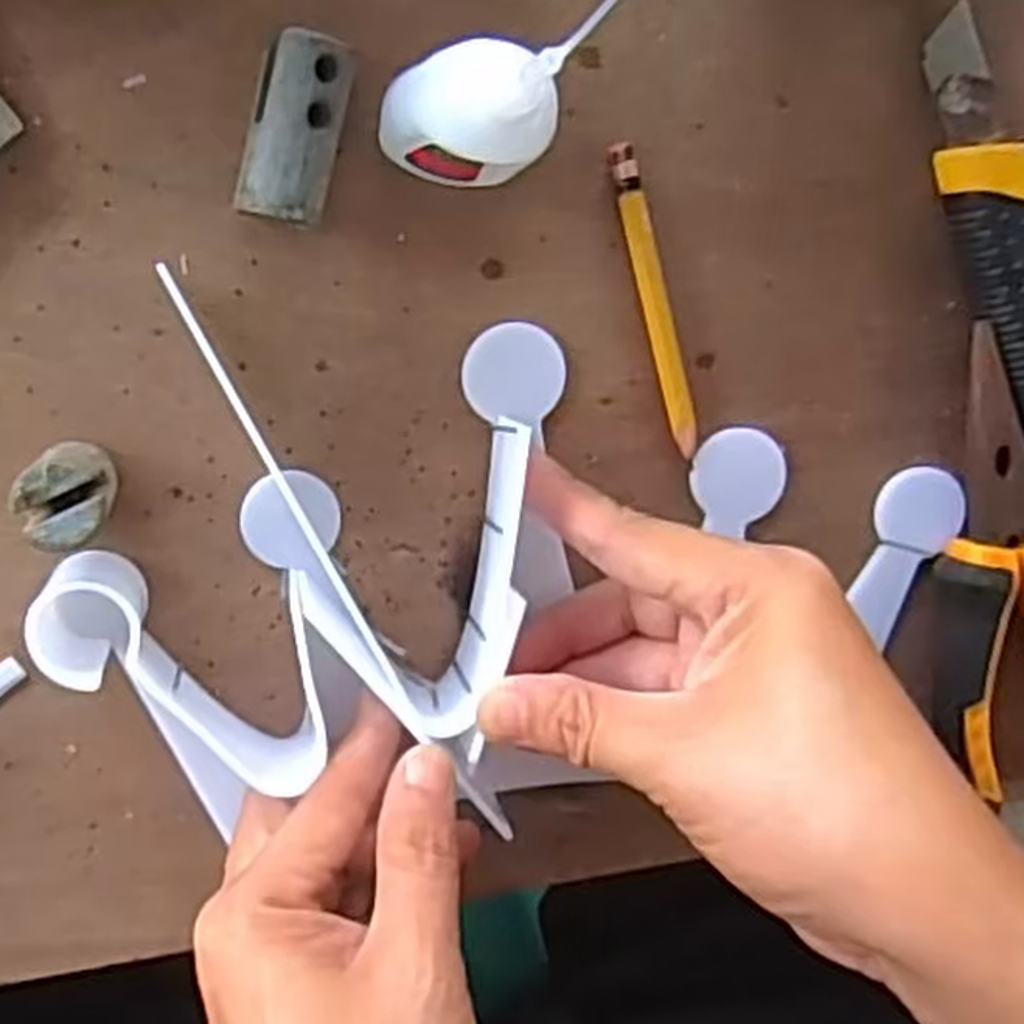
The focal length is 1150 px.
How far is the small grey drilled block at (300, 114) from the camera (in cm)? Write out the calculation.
Edge pixels: (320, 33), (273, 222)
Actual size parallel to the image plane: about 5.5 cm
Apparent size = sqrt((320 - 273)^2 + (222 - 33)^2) = 195 px
Distance from the camera = focal length * actual size / apparent size = 1150 * 5.5 / 195 = 32.4 cm
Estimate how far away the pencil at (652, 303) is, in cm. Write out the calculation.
Edge pixels: (618, 145), (690, 461)
Actual size parallel to the image plane: about 9.9 cm
Apparent size = sqrt((690 - 618)^2 + (461 - 145)^2) = 324 px
Distance from the camera = focal length * actual size / apparent size = 1150 * 9.9 / 324 = 35.1 cm
